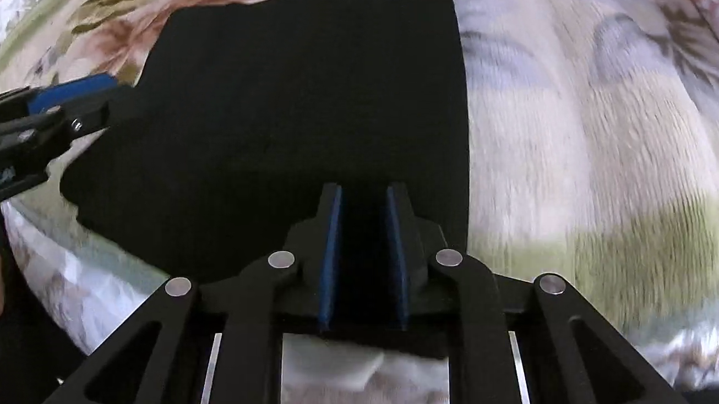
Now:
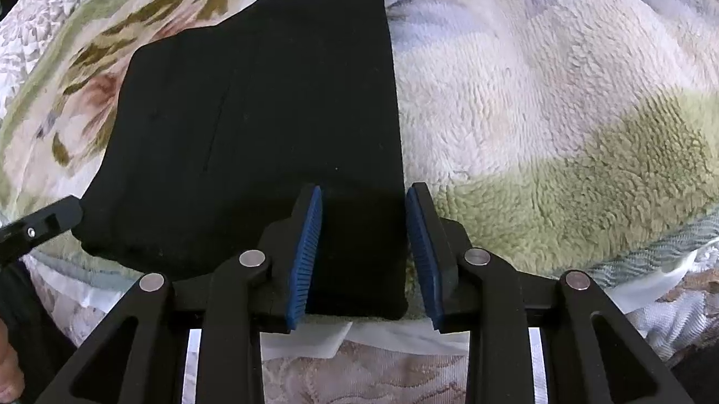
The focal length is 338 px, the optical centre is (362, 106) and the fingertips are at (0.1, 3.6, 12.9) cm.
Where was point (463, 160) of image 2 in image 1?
[523, 221]
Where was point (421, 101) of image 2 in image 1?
[488, 150]
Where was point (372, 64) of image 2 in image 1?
[442, 96]
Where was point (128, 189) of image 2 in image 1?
[136, 158]
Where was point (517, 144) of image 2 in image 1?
[567, 212]
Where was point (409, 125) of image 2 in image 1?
[476, 173]
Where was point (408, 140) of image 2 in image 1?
[474, 188]
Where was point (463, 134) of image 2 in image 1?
[525, 194]
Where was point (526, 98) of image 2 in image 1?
[580, 169]
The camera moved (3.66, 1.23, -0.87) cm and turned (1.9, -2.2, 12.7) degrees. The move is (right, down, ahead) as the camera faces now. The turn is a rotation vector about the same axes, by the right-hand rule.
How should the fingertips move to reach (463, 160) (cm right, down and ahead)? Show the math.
In image 1: (523, 221)
Lens distortion: too large to triangulate
Depth: about 11.9 cm
Right of the camera: about 3.7 cm
Down from the camera: about 2.0 cm
From the fingertips = (right, down, depth) - fingertips = (3.7, 2.0, 11.9) - (0.1, 3.6, 12.9) = (3.6, -1.6, -1.0) cm
Between the fingers? no
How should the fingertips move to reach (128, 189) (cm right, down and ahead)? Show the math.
In image 1: (136, 158)
Lens distortion: too large to triangulate
Depth: about 14.3 cm
Right of the camera: about -12.3 cm
Down from the camera: about 4.4 cm
From the fingertips = (right, down, depth) - fingertips = (-12.3, 4.4, 14.3) - (0.1, 3.6, 12.9) = (-12.4, 0.8, 1.4) cm
Between the fingers? no
